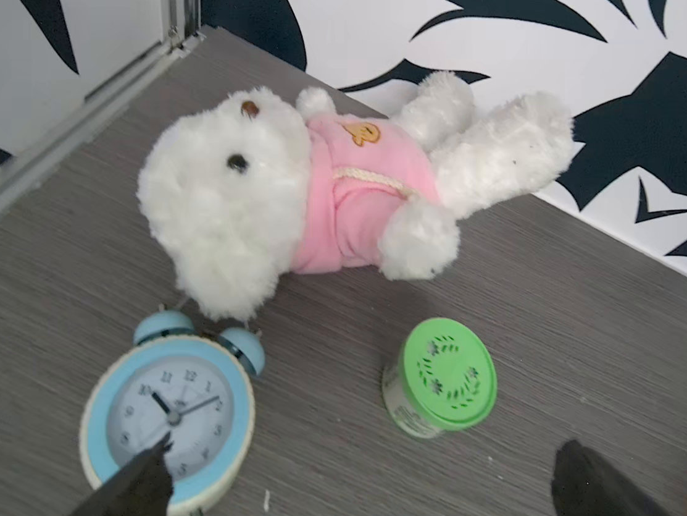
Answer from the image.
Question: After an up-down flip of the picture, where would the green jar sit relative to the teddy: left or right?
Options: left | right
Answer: right

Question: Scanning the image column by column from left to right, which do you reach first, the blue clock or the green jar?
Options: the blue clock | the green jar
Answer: the blue clock

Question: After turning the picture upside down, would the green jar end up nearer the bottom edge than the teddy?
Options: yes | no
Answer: no

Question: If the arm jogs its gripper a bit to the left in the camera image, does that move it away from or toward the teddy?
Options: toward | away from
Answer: toward

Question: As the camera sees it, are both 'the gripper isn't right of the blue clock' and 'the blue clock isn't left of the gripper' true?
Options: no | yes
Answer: no

